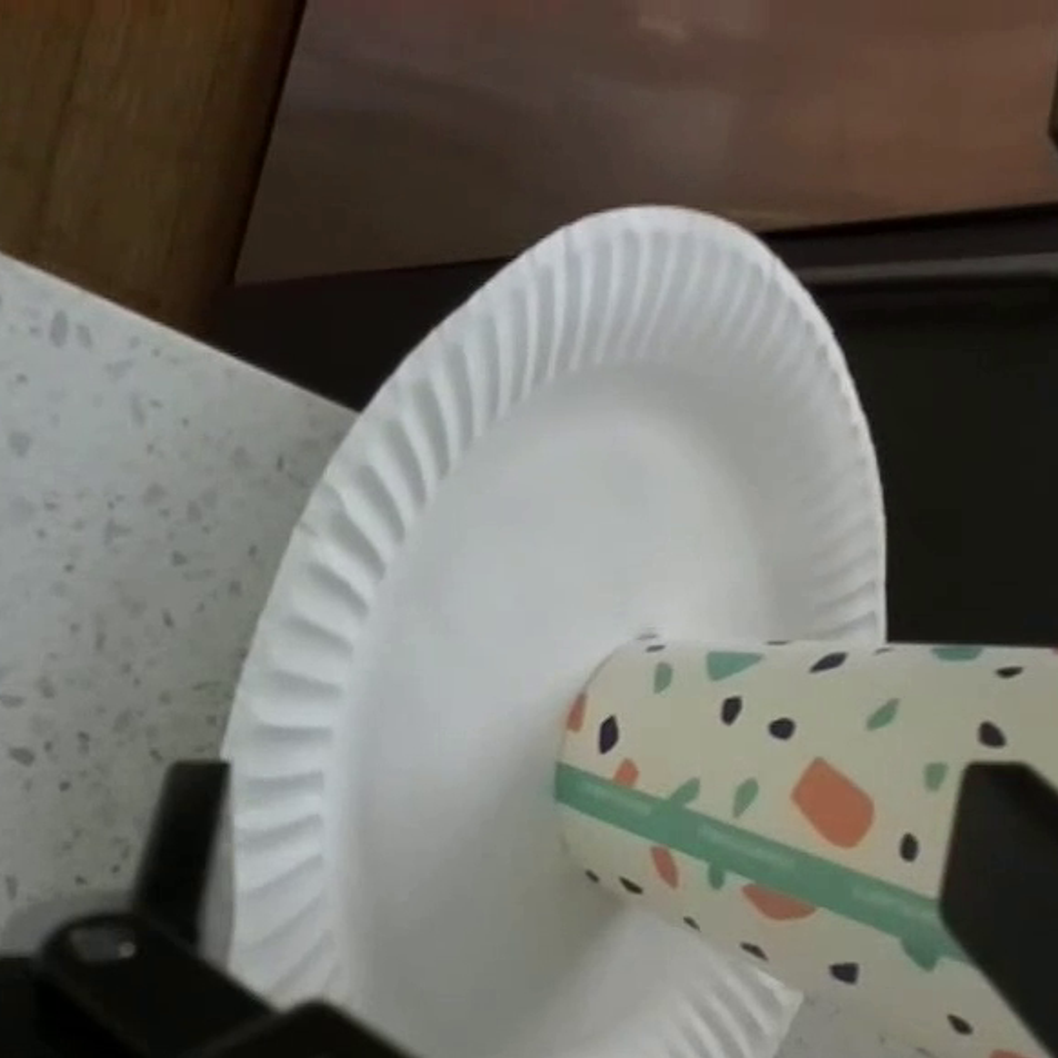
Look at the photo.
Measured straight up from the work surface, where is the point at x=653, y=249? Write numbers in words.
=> twenty-one millimetres
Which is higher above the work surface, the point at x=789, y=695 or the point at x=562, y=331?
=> the point at x=789, y=695
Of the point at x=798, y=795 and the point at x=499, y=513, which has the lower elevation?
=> the point at x=499, y=513
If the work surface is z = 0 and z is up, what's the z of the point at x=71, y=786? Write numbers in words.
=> zero millimetres
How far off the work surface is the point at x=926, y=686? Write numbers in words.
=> seventy-six millimetres
